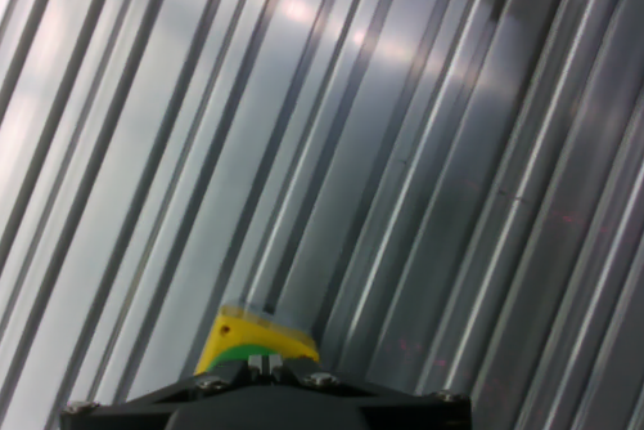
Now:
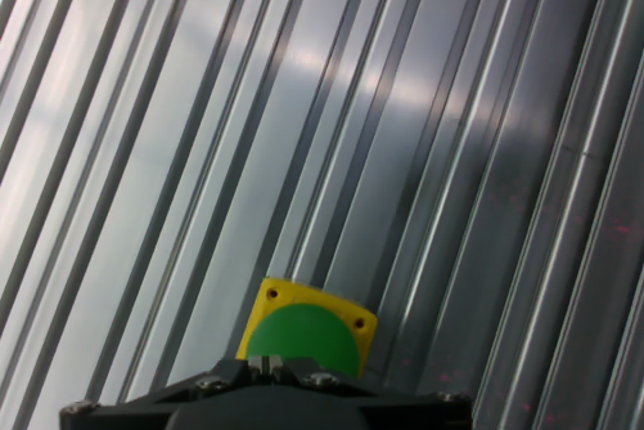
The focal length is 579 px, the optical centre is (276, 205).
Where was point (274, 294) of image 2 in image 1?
[227, 329]
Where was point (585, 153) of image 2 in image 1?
[518, 198]
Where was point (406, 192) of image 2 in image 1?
[355, 226]
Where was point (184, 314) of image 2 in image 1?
[146, 328]
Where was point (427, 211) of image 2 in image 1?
[373, 245]
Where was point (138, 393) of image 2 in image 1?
[102, 396]
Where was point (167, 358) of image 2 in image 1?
[130, 367]
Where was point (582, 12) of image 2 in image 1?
[532, 64]
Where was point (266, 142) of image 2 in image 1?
[229, 172]
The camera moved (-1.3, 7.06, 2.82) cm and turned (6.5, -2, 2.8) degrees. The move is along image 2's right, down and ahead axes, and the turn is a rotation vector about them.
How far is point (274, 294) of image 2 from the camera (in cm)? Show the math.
Same point in image 1: (227, 329)
Lens distortion: small
Corrected for the turn = (227, 329) rotated by (-6.5, 2, -2.8) degrees = (254, 401)
Disparity in y = 401 - 294 = 107 px
Pixels from centre = 401 - 205 = 196 px
Depth = (focal length · move down - pixels from centre · move ahead) / disparity = (579 · 7.06 - 196 · 2.82) / 107 = (4087.74 - 552.72) / 107 = 3535.02 / 107 = 33.0 cm
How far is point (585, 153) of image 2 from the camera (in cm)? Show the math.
Same point in image 1: (518, 198)
Lens distortion: small
Corrected for the turn = (518, 198) rotated by (-6.5, 2, -2.8) degrees = (544, 252)
Disparity in y = 252 - 153 = 99 px
Pixels from centre = 252 - 205 = 47 px
Depth = (focal length · move down - pixels from centre · move ahead) / disparity = (579 · 7.06 - 47 · 2.82) / 99 = (4087.74 - 132.54) / 99 = 3955.2 / 99 = 40.0 cm
